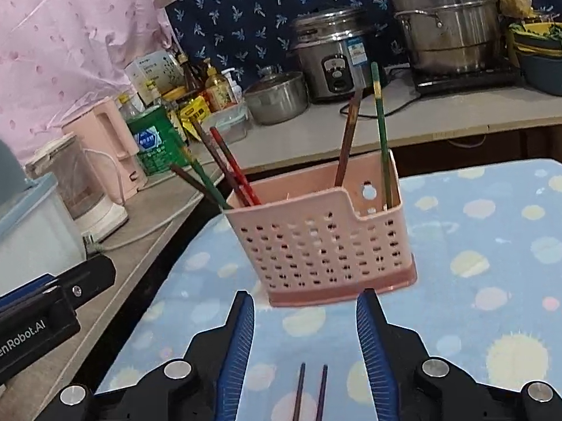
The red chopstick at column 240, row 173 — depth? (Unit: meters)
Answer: Around 0.408 m.
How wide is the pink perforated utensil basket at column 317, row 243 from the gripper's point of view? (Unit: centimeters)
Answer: 17.8 cm
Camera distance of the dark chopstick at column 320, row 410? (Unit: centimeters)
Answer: Looks like 30.0 cm.
